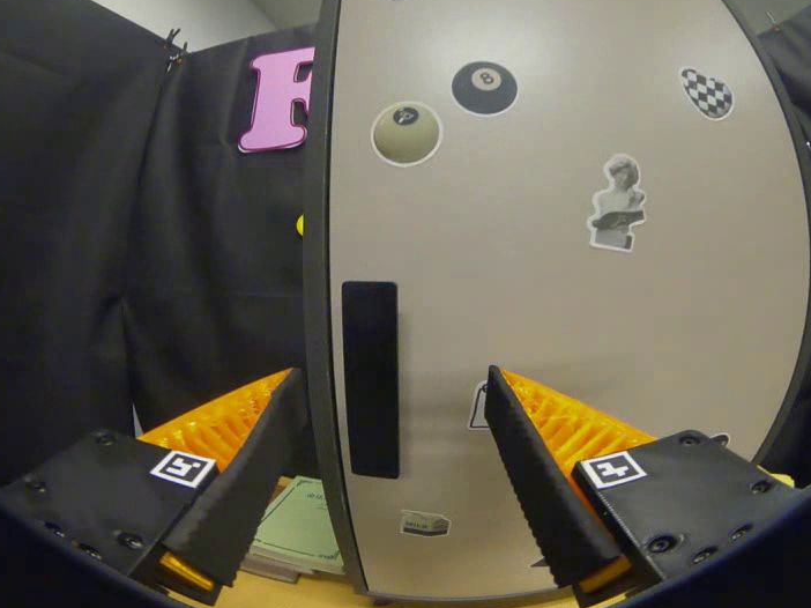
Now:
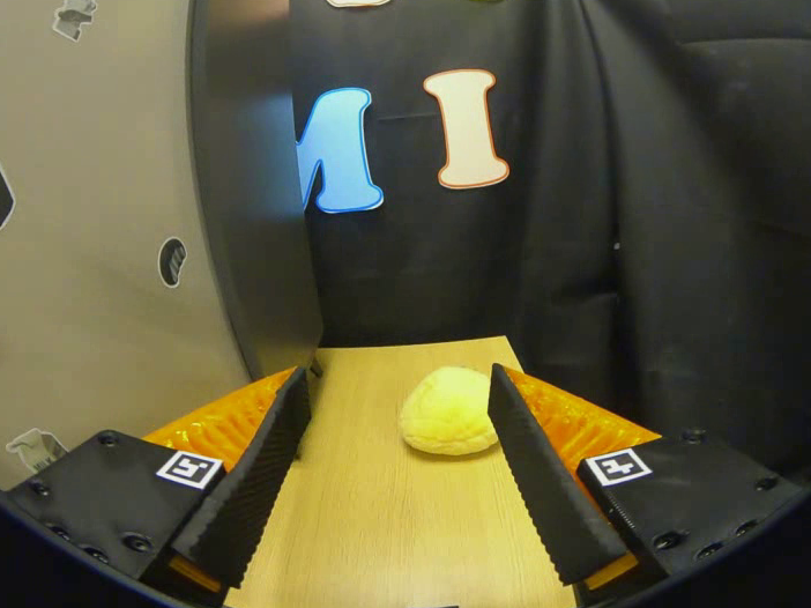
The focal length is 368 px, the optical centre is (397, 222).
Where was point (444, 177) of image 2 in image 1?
hidden
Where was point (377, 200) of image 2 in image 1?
hidden
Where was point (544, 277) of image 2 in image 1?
hidden
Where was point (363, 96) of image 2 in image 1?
hidden
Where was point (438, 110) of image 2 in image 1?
hidden
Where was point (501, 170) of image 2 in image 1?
hidden
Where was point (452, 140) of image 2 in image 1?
hidden
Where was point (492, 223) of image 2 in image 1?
hidden
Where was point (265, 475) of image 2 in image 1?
on the gripper
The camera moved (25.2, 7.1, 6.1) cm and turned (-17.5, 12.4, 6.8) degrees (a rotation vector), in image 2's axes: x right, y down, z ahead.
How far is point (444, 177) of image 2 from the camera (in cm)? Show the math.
Same point in image 1: hidden, so can't triangulate
Estimated depth ≈ 78.4 cm
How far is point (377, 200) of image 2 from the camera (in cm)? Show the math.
Same point in image 1: hidden, so can't triangulate
Estimated depth ≈ 76.9 cm
